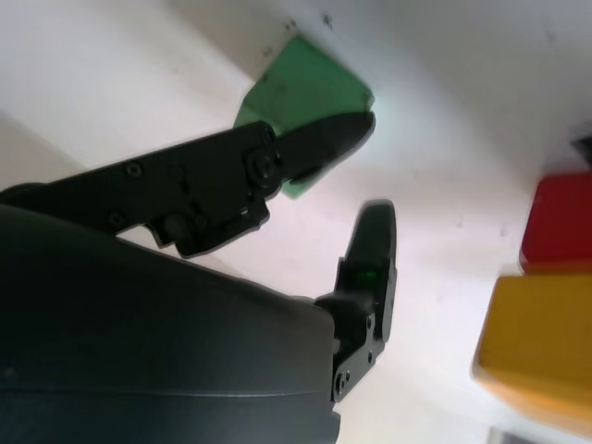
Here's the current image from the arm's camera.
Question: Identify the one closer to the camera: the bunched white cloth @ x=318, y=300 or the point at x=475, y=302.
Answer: I don't see any bunched white cloth in this image.

Question: Locate a green block with one point.
Answer: x=306, y=88

Question: ok so the point at x=222, y=28 and the point at x=561, y=178, which one is further away from the camera in this shot
Answer: The point at x=222, y=28

